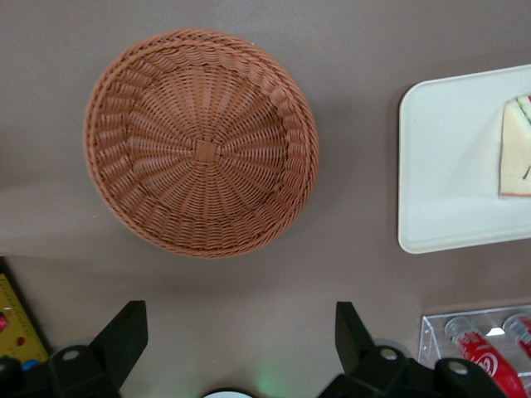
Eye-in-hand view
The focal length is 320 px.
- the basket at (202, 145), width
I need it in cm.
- 28.4 cm
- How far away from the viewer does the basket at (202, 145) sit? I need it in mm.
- 439 mm
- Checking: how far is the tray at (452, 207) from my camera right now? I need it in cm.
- 49.8 cm
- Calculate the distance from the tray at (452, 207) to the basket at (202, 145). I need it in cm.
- 39.1 cm
